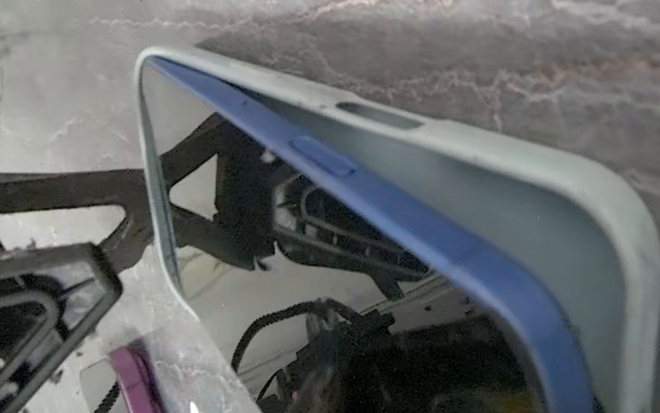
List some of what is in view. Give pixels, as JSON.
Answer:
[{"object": "pale grey-green phone case", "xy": [578, 218]}]

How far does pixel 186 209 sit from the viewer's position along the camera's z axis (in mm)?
177

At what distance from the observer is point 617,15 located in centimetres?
7.2

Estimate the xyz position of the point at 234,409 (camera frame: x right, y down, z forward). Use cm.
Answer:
(-2.8, 5.9, 21.6)

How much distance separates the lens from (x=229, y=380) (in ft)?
0.701

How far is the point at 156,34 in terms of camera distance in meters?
0.188

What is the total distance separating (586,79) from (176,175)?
126 millimetres

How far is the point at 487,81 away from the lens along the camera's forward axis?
94mm

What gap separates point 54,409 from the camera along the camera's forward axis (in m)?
0.450

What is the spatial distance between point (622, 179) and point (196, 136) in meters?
0.112

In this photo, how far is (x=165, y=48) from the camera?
0.185m

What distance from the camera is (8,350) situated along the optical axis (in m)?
0.172

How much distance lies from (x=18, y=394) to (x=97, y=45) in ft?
0.378

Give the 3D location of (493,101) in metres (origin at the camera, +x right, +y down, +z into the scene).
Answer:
(0.028, -0.016, 0.094)

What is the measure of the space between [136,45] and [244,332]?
0.318ft
